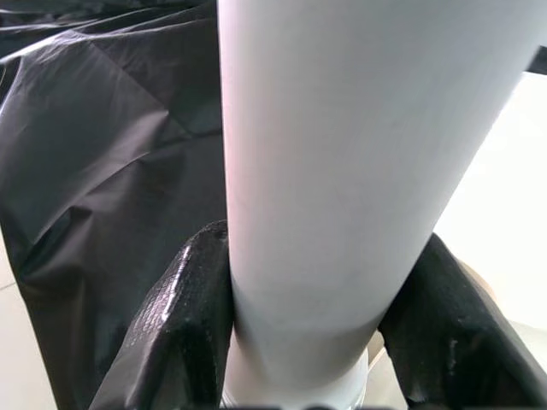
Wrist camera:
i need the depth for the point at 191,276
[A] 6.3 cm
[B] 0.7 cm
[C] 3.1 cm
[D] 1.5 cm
A
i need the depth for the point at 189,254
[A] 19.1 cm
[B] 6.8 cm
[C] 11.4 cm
B
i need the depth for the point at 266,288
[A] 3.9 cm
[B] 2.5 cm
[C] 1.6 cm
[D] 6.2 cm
D
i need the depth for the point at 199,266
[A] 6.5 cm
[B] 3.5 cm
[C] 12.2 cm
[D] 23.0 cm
A
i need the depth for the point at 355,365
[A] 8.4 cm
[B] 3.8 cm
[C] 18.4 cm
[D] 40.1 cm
A
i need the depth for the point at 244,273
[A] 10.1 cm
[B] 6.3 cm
B
